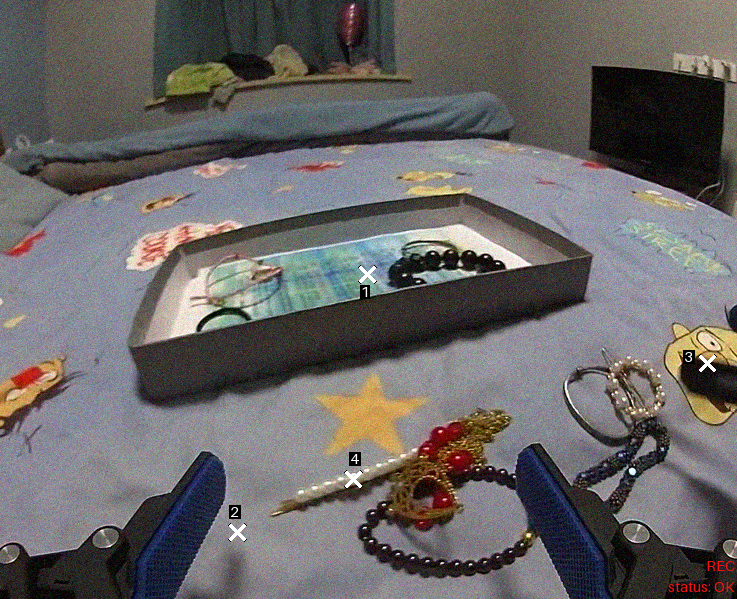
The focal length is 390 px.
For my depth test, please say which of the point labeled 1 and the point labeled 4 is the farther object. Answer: the point labeled 1
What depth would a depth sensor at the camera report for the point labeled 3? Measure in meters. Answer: about 0.125 metres
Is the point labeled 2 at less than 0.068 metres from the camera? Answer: no
